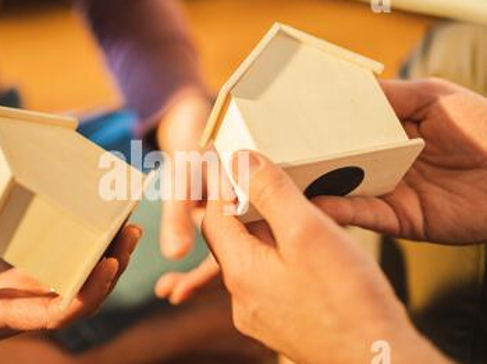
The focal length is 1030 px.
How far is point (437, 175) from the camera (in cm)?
52.6
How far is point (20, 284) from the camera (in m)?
0.483
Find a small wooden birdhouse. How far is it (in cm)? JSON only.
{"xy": [310, 118], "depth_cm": 46.7}
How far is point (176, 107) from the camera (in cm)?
68.2
